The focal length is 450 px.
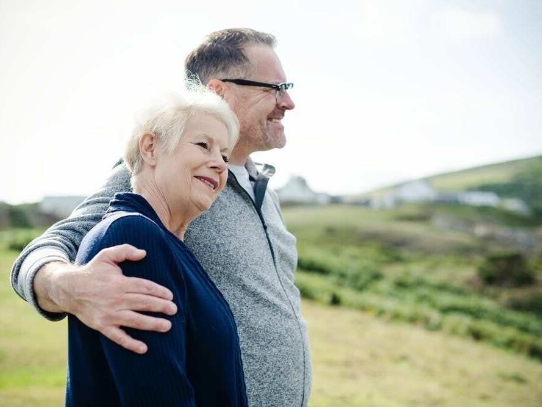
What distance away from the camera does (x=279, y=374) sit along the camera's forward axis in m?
1.99

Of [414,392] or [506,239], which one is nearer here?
[414,392]

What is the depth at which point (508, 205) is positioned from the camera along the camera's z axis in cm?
3993

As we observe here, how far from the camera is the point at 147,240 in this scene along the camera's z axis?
117 cm

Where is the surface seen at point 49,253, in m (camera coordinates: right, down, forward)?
(-0.71, 0.16, 1.41)

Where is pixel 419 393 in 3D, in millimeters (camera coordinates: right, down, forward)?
(2029, 2588, 6145)

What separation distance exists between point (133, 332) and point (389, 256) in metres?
19.1

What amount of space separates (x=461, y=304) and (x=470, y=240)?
9.93 m

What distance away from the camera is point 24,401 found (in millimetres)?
3964

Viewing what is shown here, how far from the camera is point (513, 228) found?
102ft

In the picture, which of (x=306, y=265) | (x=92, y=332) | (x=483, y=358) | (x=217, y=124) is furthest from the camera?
(x=306, y=265)

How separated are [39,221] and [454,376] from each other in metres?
8.74

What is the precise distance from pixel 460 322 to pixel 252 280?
10.5 meters

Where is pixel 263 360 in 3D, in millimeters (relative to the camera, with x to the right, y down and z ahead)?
(-35, 675, 1927)

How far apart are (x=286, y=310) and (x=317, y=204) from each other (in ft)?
78.2

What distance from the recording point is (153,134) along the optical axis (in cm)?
139

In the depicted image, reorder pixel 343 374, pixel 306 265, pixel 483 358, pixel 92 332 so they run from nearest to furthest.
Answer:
pixel 92 332 → pixel 343 374 → pixel 483 358 → pixel 306 265

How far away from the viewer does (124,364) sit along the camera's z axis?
109cm

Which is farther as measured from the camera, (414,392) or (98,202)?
(414,392)

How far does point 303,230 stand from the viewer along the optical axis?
2142cm

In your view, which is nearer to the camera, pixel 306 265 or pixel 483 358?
pixel 483 358

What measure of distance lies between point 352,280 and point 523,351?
5.19 m

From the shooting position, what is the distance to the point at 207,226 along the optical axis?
194cm
